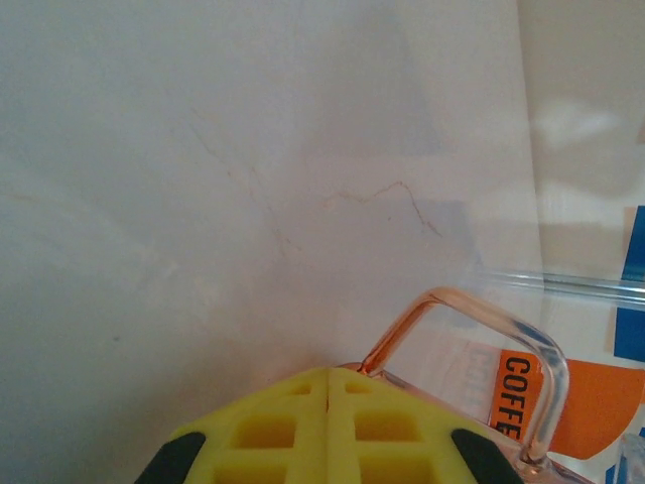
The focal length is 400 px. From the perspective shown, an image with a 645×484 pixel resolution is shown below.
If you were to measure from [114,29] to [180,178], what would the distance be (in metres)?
0.030

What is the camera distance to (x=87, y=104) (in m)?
0.070

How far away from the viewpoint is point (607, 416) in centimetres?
35.9

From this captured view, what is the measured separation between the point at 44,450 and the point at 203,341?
1.39 inches

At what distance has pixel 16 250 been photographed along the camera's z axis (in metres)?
0.063

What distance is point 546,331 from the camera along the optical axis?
795 mm

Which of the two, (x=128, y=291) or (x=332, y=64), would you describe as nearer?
(x=128, y=291)

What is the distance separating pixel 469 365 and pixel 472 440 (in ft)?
0.966

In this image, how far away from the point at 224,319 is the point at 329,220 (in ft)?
0.172

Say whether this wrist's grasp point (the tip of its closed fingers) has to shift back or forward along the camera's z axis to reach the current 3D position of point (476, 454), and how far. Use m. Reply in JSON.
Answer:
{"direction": "back", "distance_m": 0.037}

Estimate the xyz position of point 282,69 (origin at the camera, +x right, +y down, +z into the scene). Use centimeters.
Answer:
(-1.1, -4.8, 11.1)

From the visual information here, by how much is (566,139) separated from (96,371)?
57.7cm

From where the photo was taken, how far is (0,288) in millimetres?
61

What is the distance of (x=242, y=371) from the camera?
0.107 metres

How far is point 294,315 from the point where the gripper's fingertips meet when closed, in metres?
0.035

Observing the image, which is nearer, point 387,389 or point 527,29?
point 387,389

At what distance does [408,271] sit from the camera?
199 millimetres

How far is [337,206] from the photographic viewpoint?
0.140 meters

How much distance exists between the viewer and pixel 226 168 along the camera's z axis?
9.7cm

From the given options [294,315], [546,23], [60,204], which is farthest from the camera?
[546,23]

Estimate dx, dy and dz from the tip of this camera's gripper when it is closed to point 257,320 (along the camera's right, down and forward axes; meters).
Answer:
(-0.020, -0.013, 0.017)

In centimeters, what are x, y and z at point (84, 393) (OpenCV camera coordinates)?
(-4.4, 2.8, 7.3)

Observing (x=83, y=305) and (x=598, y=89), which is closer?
(x=83, y=305)

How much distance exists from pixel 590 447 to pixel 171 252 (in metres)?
0.425

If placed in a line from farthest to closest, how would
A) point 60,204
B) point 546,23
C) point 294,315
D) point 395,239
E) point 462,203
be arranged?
point 546,23 > point 462,203 > point 395,239 > point 294,315 > point 60,204

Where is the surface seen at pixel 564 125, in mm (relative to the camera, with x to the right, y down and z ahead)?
(299, -143, 486)

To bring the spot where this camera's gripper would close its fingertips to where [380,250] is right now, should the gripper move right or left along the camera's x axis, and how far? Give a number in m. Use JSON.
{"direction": "right", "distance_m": 0.023}
